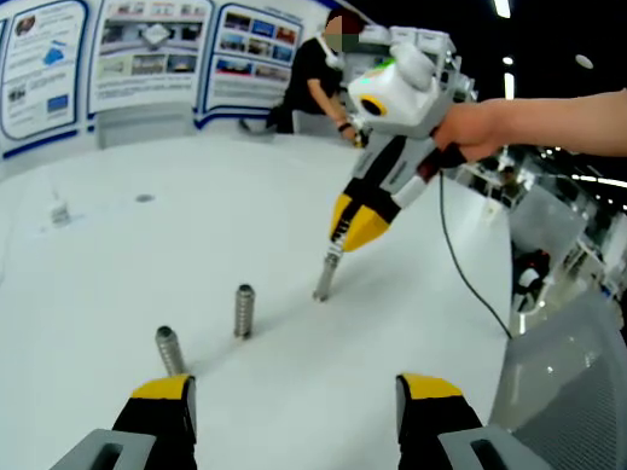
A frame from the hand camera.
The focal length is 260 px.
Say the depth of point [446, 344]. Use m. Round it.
0.25 m

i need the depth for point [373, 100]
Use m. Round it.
0.19 m

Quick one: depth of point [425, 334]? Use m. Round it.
0.26 m

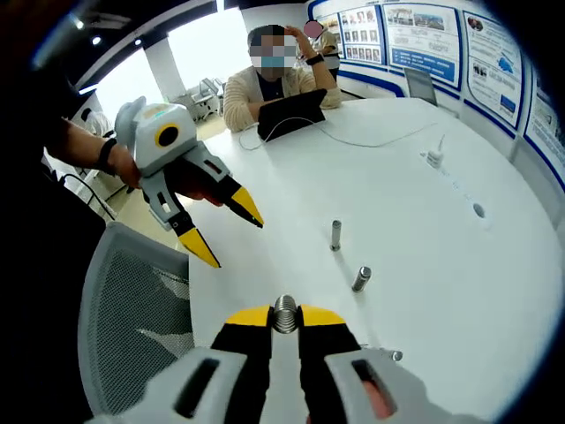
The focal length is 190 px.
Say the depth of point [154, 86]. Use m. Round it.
2.58 m

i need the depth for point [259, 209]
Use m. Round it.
0.34 m

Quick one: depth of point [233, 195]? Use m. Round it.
0.19 m

